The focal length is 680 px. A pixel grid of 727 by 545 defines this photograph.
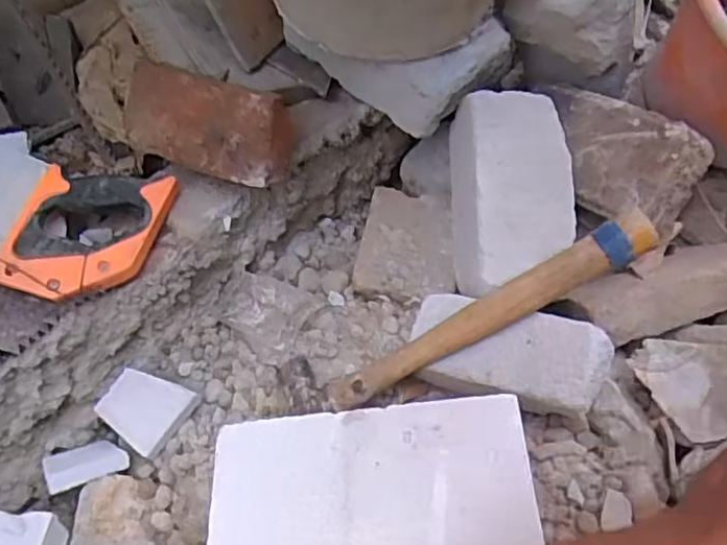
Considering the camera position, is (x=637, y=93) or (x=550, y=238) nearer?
(x=550, y=238)

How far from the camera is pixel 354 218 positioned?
76.6cm

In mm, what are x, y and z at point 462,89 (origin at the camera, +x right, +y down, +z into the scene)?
(92, -170, 633)

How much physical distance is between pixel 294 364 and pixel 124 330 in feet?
0.510

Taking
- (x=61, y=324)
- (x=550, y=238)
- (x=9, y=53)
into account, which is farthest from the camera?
(x=9, y=53)

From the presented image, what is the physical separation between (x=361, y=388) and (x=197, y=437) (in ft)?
0.523

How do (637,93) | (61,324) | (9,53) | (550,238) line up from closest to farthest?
1. (61,324)
2. (550,238)
3. (9,53)
4. (637,93)

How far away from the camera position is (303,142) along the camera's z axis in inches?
25.49

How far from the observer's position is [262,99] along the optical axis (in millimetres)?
562

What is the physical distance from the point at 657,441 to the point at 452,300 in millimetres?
207

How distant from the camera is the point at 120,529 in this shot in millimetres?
577

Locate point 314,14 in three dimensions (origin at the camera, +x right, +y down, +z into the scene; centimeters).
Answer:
(-3.9, -20.9, 55.2)

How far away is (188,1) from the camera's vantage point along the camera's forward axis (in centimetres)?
67.2

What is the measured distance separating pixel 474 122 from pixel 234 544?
41.1 cm

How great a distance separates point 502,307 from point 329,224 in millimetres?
249

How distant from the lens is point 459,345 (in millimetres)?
571

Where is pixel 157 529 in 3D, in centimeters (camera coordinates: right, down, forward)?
(-17.8, 22.3, 59.0)

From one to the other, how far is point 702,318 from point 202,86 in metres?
0.492

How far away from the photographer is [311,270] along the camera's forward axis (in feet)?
2.288

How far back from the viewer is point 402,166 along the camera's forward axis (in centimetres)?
76.6

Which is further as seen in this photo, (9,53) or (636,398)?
(9,53)

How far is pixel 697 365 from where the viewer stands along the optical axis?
58.2cm

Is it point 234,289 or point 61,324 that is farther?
point 234,289
